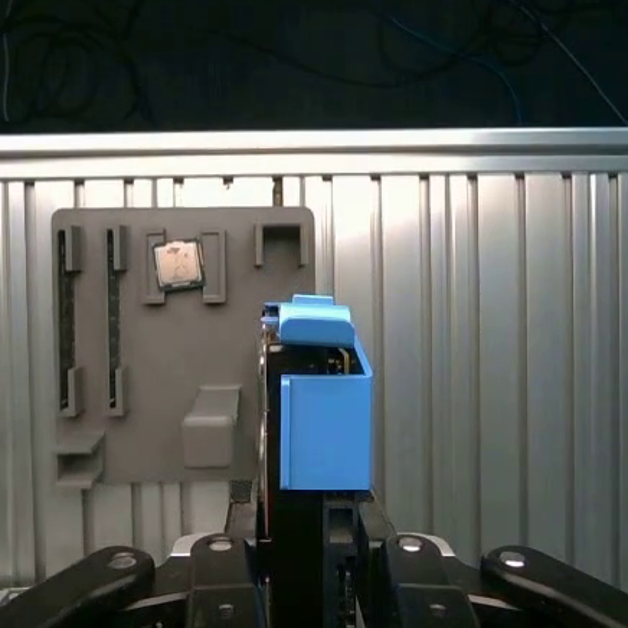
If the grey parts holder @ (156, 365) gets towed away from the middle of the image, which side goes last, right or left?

Right

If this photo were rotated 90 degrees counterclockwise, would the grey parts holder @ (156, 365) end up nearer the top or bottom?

Bottom

